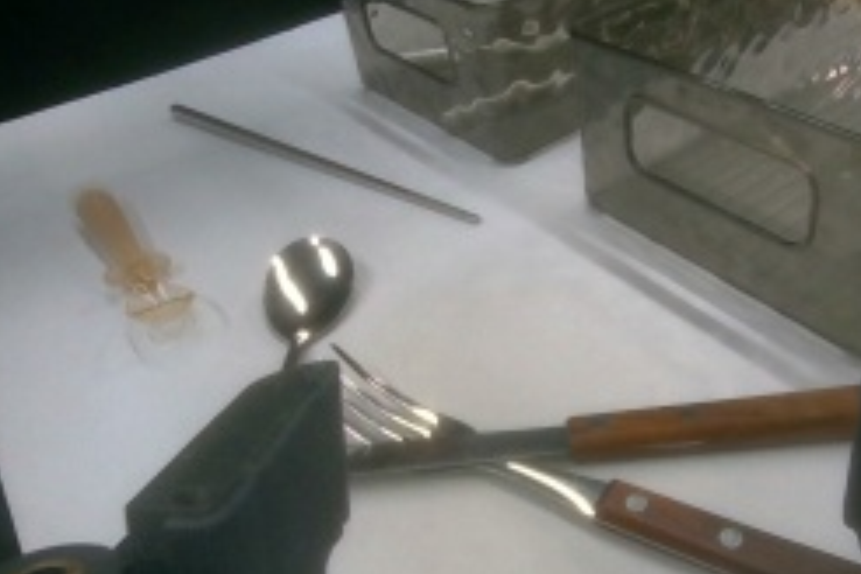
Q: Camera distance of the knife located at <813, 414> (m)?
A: 0.22 m
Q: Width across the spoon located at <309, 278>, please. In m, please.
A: 0.04 m
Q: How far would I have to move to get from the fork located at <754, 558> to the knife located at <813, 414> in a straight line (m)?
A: 0.05 m
